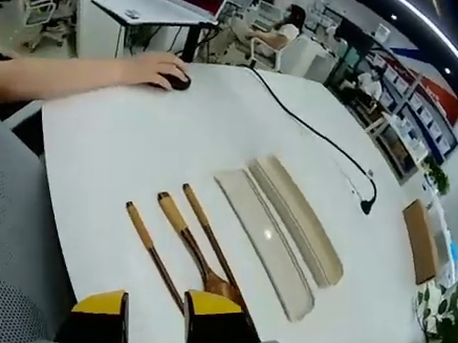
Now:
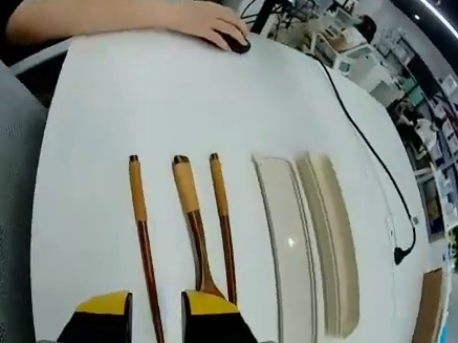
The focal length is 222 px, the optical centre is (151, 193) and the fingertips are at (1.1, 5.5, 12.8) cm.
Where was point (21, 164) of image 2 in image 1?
[34, 215]
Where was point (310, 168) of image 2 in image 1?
[261, 170]
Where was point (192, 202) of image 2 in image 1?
[181, 223]
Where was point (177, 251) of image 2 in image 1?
[182, 261]
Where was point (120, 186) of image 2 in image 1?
[124, 227]
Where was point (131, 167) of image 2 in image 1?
[129, 210]
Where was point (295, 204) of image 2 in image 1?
[256, 199]
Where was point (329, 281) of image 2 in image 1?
[303, 247]
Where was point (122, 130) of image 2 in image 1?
[110, 180]
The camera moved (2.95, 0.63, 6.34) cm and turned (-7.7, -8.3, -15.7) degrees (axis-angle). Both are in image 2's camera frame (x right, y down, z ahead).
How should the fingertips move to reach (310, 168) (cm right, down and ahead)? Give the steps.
Same point in image 1: (261, 170)
Lens distortion: too large to triangulate
Depth by eye ≈ 22.4 cm
Right of the camera ≈ 19.8 cm
Down from the camera ≈ -3.1 cm
From the fingertips = (right, down, depth) - fingertips = (19.8, -3.1, 22.4) - (1.1, 5.5, 12.8) = (18.7, -8.6, 9.6) cm
Would closing now pinch that exact spot? no
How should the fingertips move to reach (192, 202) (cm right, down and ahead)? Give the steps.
Same point in image 1: (181, 223)
Lens distortion: small
Without the rotation = (181, 223) rotated by (7.7, 8.3, 15.7) degrees = (208, 205)
Parallax in x = 208 - 192 = 16 px
Pixels from centre = 208 - 151 = 57 px
Depth = (focal length × move right - pixels from centre × move ahead) / parallax = (222 × 2.95 - 57 × 6.34) / 16 = (654.9 - 361.38) / 16 = 293.52 / 16 = 18.3 cm
Right of the camera = (x - centre x) × depth / focal length = (192 - 151) × 18.3 / 222 = 3.4 cm
Down from the camera = (y - centre y) × depth / focal length = (202 - 193) × 18.3 / 222 = 0.7 cm
From the fingertips = (right, down, depth) - fingertips = (3.4, 0.7, 18.3) - (1.1, 5.5, 12.8) = (2.3, -4.8, 5.5) cm
Would closing now pinch that exact spot? no
